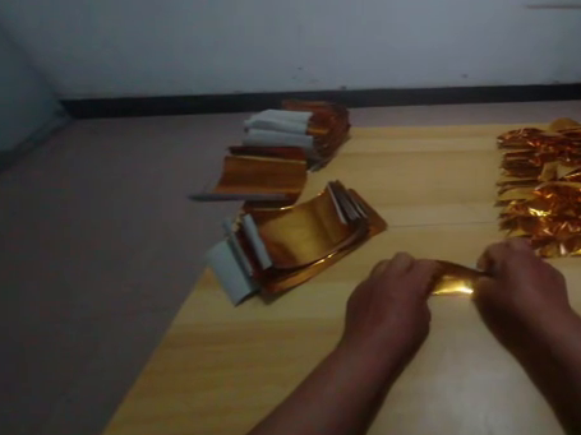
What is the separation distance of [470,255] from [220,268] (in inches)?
11.35

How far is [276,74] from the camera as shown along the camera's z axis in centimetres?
176.0

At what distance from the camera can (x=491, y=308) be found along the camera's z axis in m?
0.393

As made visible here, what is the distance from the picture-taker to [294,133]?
630 mm

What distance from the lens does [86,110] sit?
2248 mm

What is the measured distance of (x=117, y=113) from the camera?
2294mm

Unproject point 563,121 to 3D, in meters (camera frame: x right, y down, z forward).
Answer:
(0.459, -0.202, 0.603)

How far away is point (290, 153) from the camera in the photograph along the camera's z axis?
677 mm

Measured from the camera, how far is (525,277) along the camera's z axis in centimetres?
37.0

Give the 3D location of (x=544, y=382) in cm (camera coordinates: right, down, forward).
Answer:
(20.2, 18.7, 34.6)

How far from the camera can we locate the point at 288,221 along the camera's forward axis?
591mm

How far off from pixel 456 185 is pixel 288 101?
0.354m

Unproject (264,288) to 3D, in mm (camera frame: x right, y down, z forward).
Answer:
(-20, 92, 515)

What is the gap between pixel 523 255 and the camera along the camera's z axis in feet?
1.273
